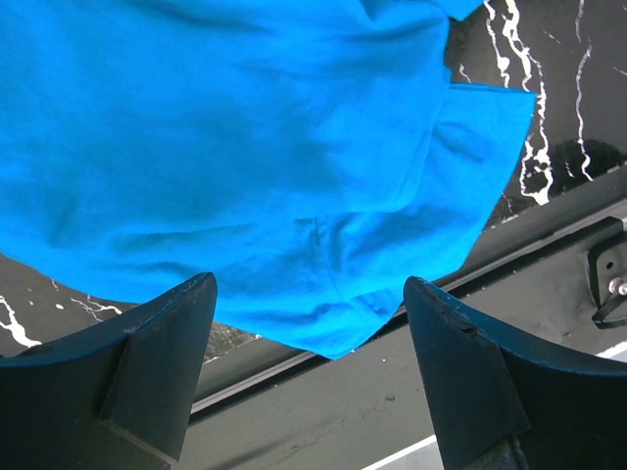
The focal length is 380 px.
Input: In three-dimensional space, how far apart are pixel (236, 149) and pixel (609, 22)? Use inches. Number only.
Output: 9.4
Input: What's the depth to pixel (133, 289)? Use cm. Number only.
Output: 20.2
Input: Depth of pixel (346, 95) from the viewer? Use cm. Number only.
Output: 20.0
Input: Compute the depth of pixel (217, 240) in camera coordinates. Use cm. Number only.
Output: 20.4
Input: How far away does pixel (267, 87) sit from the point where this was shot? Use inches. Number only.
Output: 7.9
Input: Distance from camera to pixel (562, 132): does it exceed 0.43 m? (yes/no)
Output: No
